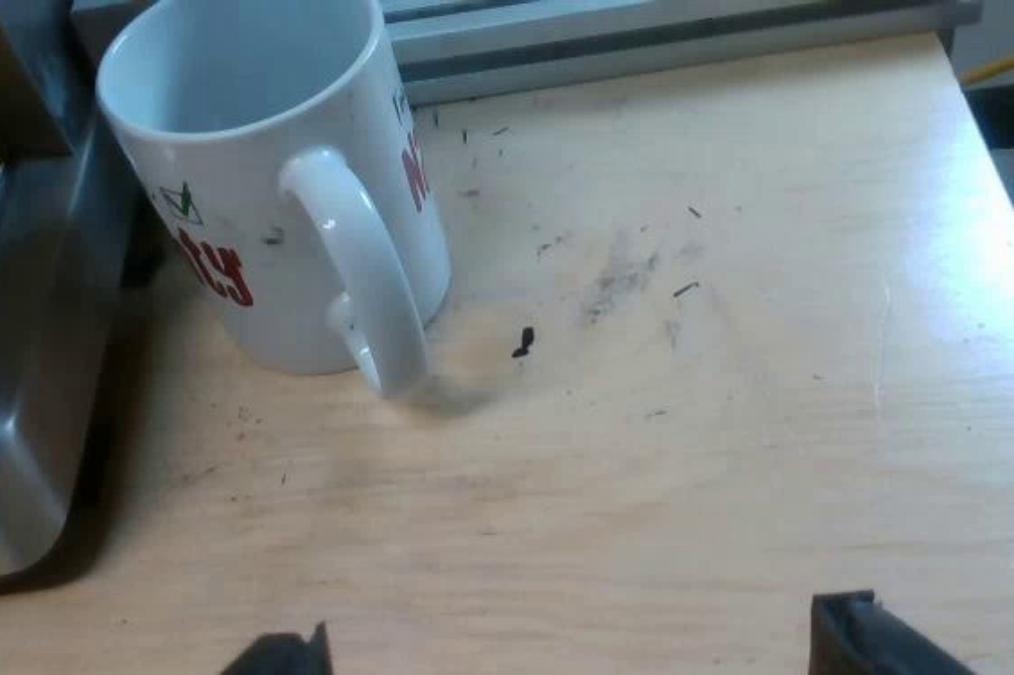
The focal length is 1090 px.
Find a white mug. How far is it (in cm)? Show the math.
Location: (257, 178)
Endpoints: (168, 230), (421, 155)
Size in pixels = √((421 - 168)² + (230 - 155)²) = 264 px
Real size ≈ 7.7 cm
Depth = focal length × real size / size in pixels = 1090 × 7.7 / 264 = 31.8 cm
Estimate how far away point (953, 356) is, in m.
0.331
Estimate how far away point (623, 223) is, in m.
0.385
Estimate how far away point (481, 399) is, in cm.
34.6
